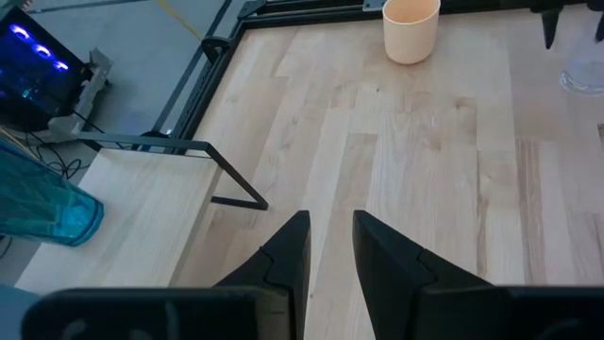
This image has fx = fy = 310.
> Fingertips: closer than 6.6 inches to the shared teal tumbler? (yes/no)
No
